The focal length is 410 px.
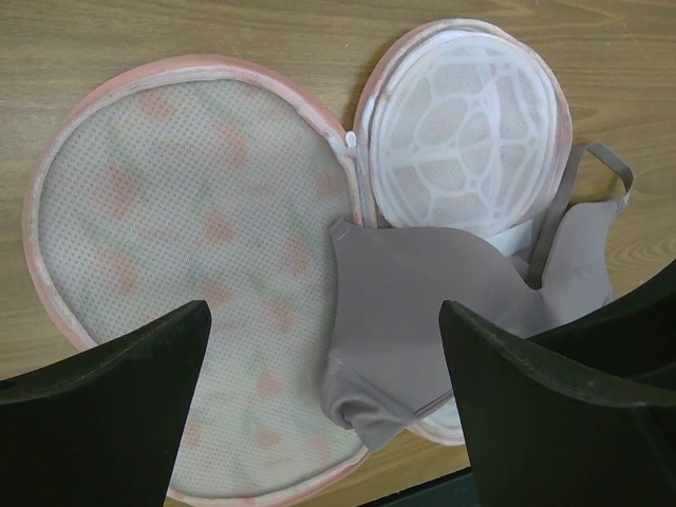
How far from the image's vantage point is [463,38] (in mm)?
263

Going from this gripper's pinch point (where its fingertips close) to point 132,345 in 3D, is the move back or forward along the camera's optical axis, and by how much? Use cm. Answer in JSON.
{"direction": "back", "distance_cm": 5.0}

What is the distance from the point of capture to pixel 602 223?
1.173 feet

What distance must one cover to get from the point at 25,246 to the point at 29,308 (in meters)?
0.037

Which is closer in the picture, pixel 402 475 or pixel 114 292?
pixel 114 292

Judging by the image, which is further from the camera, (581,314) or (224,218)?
(581,314)

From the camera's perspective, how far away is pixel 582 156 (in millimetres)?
356

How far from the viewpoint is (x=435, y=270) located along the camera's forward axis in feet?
0.906

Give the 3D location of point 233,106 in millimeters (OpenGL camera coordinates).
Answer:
(-63, 90, -244)

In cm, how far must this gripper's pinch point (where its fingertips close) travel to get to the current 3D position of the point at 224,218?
13.6

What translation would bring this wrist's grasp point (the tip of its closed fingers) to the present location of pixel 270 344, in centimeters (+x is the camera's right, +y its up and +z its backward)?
(-4.3, -4.2, -14.0)

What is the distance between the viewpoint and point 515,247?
0.329 metres

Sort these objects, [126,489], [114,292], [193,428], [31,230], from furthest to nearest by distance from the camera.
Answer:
[193,428] → [114,292] → [31,230] → [126,489]

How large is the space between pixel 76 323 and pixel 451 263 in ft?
0.772

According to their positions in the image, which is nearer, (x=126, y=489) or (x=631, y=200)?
(x=126, y=489)

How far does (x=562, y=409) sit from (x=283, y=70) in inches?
9.62

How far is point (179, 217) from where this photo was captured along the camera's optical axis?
25.0 centimetres

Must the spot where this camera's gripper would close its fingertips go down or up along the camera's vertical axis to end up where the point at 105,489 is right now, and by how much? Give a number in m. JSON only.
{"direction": "down", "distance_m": 0.030}

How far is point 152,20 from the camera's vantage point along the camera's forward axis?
8.79 inches

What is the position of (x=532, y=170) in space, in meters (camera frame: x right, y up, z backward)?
(0.149, 0.068, -0.319)

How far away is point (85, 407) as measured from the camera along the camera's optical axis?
78mm

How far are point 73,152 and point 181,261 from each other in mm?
82

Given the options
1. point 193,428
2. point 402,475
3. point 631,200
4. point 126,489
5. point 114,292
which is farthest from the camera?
point 631,200

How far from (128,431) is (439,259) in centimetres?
22.0

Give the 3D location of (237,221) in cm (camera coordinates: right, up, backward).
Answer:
(-6.6, 2.4, -26.2)

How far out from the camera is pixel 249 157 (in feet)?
0.840

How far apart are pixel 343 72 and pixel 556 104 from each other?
0.158 m
